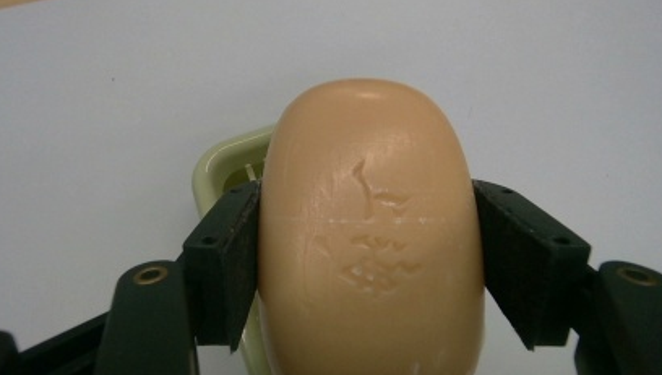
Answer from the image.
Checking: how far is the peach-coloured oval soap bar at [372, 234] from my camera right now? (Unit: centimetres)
I'd estimate 7.6 centimetres.
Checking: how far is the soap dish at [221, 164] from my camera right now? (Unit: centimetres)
I'd estimate 15.5 centimetres.
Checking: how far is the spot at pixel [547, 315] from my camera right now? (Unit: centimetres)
I'd estimate 7.0 centimetres.
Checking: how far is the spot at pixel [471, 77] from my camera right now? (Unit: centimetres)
I'd estimate 22.0 centimetres.
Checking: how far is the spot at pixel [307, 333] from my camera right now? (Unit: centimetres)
I'd estimate 7.3 centimetres.
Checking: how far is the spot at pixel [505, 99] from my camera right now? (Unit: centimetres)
I'd estimate 21.3 centimetres.
